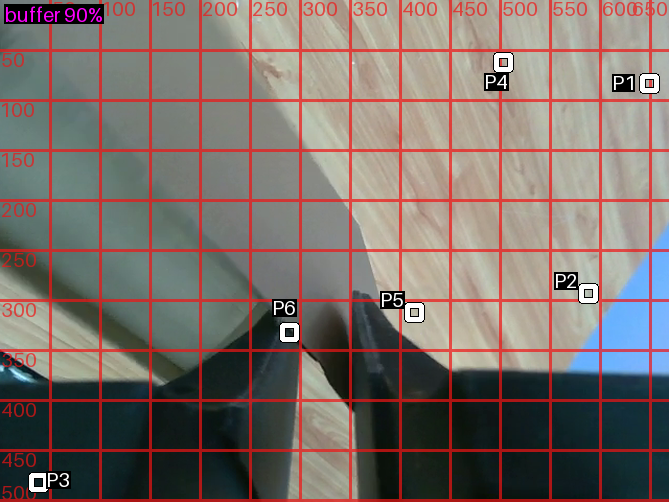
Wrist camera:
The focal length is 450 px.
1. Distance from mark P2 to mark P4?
32.5 cm
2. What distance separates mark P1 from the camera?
51.1 cm
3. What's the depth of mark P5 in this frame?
38.1 cm
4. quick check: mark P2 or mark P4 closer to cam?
mark P4
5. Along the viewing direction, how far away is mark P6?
10.8 cm
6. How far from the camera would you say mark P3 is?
2.9 cm
